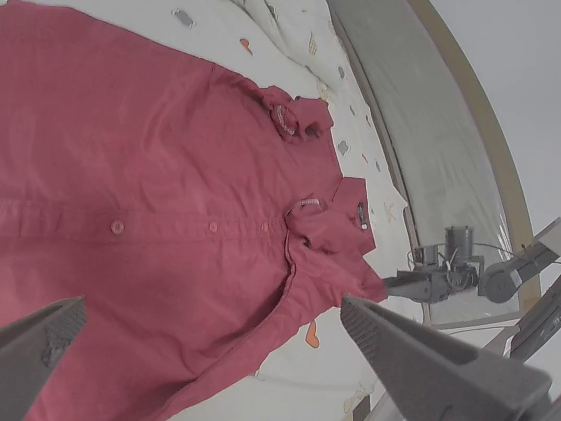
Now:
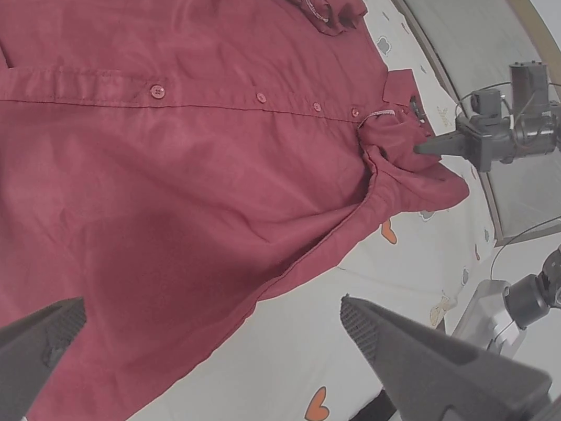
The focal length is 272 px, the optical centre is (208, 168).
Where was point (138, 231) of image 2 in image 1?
[86, 358]
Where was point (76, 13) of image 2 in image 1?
[49, 124]
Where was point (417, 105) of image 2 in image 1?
[363, 210]
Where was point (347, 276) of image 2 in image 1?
[262, 382]
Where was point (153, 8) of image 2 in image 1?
[126, 121]
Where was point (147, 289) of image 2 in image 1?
[91, 402]
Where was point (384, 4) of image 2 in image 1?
[353, 98]
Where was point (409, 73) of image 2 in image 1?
[362, 180]
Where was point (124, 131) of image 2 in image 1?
[82, 266]
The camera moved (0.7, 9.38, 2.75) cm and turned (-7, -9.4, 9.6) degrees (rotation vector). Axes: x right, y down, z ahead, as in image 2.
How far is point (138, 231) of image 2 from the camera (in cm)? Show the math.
Same point in image 1: (86, 358)
Lens distortion: too large to triangulate
Estimated depth ≈ 17.6 cm
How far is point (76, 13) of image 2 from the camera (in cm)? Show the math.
Same point in image 1: (49, 124)
Lens distortion: too large to triangulate
Estimated depth ≈ 21.0 cm
